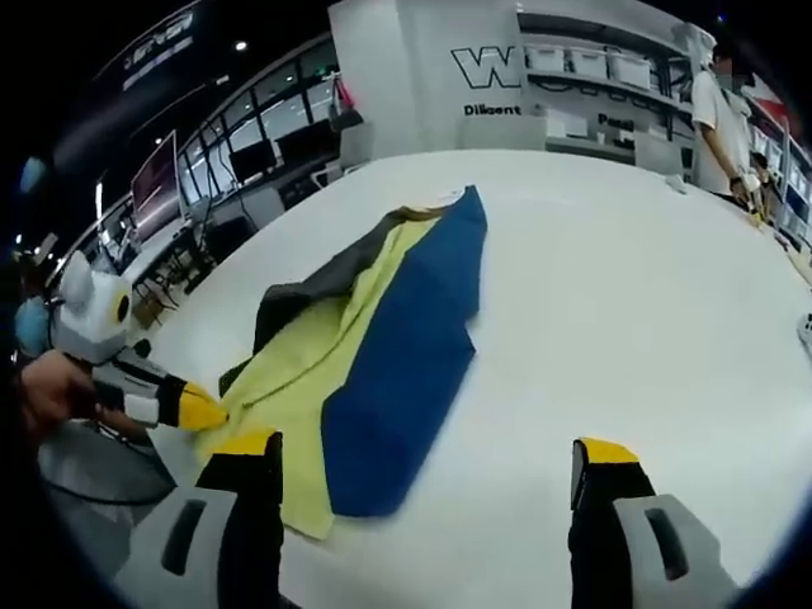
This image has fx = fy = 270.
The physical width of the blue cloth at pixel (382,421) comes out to 8.1cm.
